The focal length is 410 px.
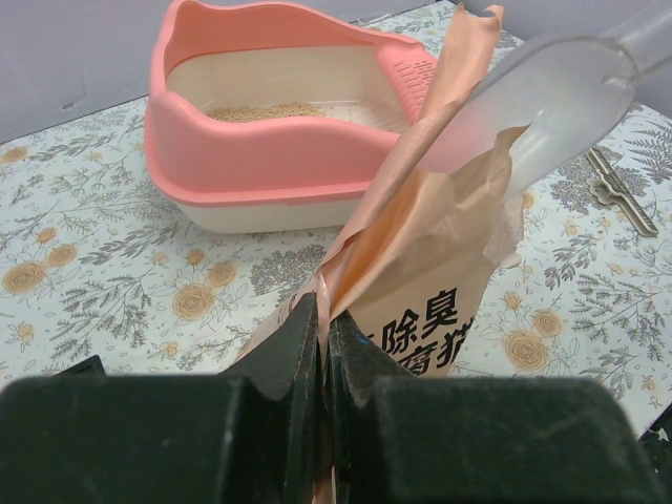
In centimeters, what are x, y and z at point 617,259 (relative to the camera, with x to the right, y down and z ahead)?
(32.5, 0.4, 45.6)

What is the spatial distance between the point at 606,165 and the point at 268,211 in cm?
45.6

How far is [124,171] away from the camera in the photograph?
0.518 m

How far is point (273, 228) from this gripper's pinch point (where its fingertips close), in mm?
304

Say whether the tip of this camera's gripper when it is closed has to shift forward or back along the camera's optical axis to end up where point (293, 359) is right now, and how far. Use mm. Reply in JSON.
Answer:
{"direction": "back", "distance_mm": 61}

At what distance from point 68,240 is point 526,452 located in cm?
52.0

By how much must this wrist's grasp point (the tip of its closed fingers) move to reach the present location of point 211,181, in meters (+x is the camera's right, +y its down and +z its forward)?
(-0.104, -0.086, 0.223)

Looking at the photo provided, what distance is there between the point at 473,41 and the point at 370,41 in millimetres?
458

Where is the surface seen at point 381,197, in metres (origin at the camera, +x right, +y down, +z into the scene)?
(0.015, -0.016, 0.116)

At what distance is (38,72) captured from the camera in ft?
1.791

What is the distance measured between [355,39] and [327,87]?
7.7 cm

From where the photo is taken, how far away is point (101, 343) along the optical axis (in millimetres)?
382

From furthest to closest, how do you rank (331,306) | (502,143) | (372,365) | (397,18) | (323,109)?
(397,18), (323,109), (502,143), (331,306), (372,365)

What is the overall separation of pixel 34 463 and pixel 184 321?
389 mm

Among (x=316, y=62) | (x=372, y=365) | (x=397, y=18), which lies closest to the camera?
(x=372, y=365)

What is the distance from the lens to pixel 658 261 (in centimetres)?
45.7

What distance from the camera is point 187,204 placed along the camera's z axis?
381mm

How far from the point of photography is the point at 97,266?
0.433 m

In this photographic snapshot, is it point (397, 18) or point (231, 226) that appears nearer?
point (231, 226)

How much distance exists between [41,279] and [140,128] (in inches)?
9.93

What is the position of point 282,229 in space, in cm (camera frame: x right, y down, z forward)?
(-4.9, -2.9, 45.0)

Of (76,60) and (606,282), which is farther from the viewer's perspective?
(76,60)

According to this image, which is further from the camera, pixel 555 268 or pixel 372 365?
pixel 555 268

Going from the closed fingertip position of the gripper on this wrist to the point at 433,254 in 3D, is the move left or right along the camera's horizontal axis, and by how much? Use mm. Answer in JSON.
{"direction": "right", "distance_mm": 39}

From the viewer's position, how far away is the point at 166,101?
34.0 cm

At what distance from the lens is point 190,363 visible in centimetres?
37.3

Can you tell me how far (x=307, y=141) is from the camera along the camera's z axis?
1.177 ft
